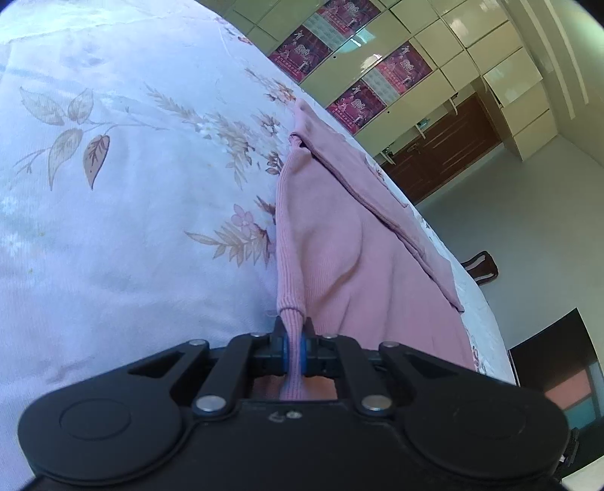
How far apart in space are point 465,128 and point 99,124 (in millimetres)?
3641

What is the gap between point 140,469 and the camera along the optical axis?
0.036 m

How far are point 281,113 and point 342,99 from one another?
7.519 ft

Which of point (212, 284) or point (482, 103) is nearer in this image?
point (212, 284)

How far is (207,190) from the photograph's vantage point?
0.167 metres

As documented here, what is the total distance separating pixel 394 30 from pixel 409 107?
0.787m

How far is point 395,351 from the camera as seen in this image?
9.0 centimetres

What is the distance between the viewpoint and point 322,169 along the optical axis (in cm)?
34.6

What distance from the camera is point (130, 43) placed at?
189mm

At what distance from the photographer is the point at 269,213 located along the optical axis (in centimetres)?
20.8

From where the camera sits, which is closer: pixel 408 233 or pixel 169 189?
pixel 169 189

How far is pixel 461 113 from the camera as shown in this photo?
255.3 cm

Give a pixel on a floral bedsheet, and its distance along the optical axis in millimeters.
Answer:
(113, 189), 115 millimeters

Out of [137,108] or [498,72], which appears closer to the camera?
[137,108]

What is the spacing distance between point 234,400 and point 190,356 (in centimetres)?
2.8

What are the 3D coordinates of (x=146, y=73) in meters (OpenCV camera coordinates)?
(-0.132, -0.163, 0.185)

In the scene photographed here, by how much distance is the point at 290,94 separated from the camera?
470 millimetres

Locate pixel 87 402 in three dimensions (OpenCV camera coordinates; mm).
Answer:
(-52, 36, 49)
